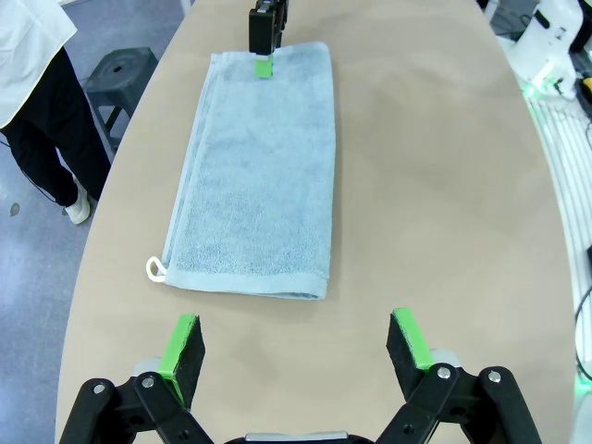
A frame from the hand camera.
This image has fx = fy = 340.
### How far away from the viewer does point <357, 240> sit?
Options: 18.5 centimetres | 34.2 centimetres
34.2 centimetres

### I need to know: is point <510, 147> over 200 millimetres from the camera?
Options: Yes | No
Yes

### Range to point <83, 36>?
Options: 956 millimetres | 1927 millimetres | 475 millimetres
1927 millimetres

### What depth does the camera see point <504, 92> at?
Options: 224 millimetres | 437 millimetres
437 millimetres

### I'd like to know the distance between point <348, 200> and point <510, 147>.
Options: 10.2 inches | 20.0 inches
10.2 inches

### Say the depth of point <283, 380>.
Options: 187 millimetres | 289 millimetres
289 millimetres

